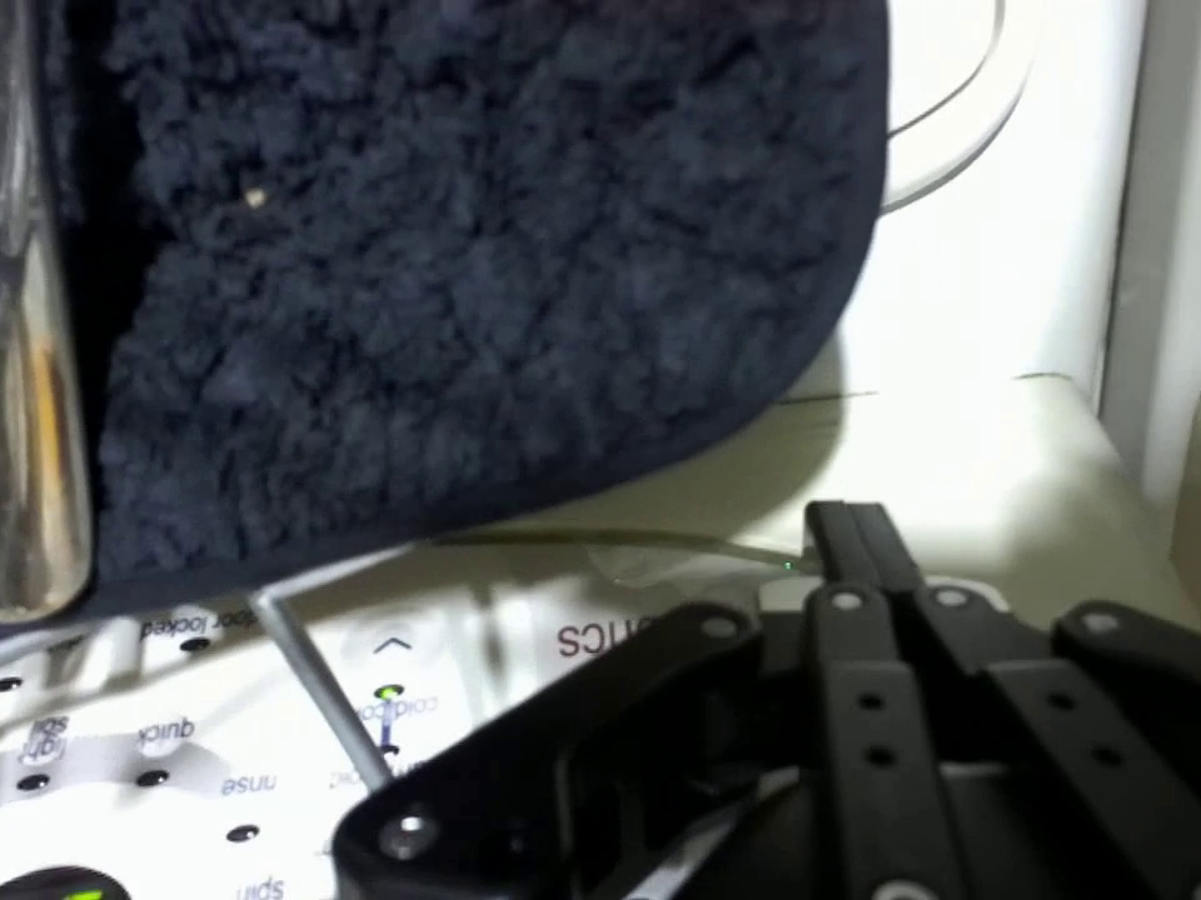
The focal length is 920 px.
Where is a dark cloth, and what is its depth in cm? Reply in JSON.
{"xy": [478, 276], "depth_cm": 10.2}
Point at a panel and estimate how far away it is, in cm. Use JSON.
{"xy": [192, 801], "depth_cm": 17.3}
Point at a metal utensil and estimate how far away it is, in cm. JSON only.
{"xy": [3, 499], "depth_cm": 10.7}
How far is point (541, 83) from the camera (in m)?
0.094
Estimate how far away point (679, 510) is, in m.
0.209
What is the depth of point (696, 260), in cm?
9.8
